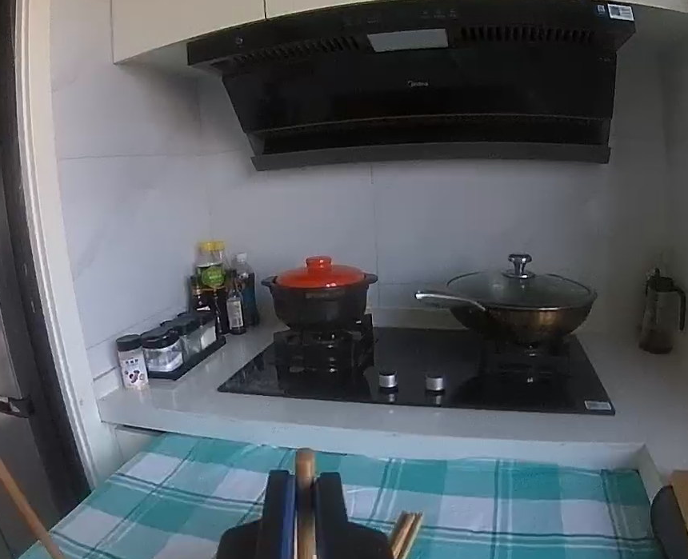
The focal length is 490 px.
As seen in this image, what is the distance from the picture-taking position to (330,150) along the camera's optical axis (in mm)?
1178

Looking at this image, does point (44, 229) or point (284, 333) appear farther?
point (284, 333)

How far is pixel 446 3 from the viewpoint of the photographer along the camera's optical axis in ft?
2.584

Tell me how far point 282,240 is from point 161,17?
26.89 inches

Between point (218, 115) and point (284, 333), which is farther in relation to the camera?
point (218, 115)

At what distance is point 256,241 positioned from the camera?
4.507ft

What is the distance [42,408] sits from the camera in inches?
34.53

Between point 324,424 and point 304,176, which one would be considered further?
point 304,176

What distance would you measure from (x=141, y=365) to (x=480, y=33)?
96.0 cm

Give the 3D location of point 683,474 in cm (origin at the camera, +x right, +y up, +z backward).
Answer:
(47.0, -23.9, -51.1)

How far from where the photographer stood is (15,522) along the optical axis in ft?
3.461

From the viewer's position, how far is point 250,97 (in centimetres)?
109.8

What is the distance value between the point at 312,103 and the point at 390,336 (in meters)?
0.585

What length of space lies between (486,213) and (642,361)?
0.524m

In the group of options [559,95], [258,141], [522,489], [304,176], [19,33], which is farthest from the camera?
[304,176]

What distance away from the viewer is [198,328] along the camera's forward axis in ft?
3.716

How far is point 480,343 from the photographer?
1105 mm

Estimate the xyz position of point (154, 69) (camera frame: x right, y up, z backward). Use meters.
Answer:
(-0.457, 0.548, -1.099)

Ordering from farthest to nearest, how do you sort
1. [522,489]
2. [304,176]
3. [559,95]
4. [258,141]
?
[304,176] → [258,141] → [559,95] → [522,489]

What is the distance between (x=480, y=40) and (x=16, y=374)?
1.209 meters

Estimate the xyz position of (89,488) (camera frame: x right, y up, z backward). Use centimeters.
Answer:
(-54.8, -43.8, -88.7)

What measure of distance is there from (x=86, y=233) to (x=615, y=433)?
1.039 metres

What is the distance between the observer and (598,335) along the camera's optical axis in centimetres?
112.3
